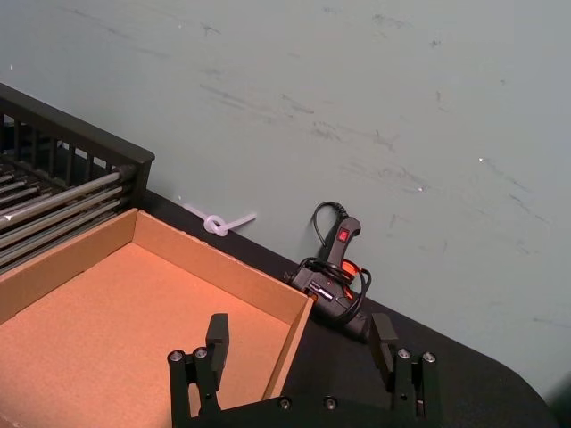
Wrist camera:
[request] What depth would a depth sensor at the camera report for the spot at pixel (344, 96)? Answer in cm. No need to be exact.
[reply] 36 cm
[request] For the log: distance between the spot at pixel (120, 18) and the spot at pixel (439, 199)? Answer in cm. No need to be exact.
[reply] 42 cm
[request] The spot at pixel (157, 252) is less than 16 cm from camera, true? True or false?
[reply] false
